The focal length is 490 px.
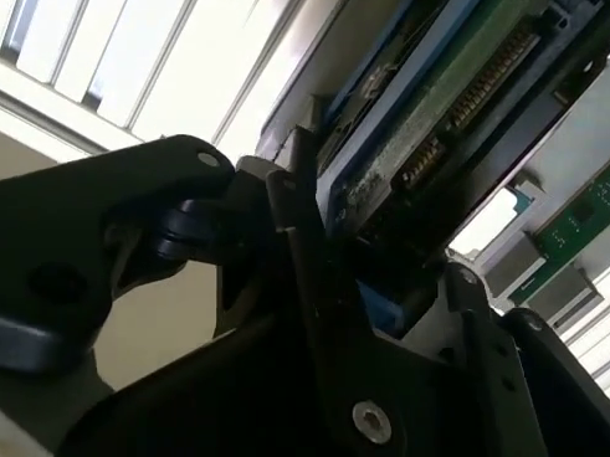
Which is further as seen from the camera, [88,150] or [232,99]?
[88,150]

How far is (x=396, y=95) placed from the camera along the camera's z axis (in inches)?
5.24

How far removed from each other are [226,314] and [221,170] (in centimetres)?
3.1

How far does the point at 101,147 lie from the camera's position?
263mm

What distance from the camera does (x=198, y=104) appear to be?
244 millimetres

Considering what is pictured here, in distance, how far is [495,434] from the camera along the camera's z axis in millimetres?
73

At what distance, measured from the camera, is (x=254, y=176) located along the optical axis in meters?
0.12

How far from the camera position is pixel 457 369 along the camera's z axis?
91mm

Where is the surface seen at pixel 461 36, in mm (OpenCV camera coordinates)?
(38, -46, 115)

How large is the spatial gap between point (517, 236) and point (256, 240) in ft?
0.64

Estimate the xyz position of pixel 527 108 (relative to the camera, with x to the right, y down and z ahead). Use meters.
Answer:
(0.046, -0.025, 0.099)

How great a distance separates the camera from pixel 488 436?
0.237 feet

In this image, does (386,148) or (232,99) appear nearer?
(386,148)

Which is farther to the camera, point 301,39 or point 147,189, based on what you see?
point 301,39

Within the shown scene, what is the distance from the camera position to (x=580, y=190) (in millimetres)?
244

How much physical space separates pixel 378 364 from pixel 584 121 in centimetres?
20.7

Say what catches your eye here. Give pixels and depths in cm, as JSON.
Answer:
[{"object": "disk", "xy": [460, 111], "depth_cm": 10.6}]

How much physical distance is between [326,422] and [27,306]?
0.04 metres
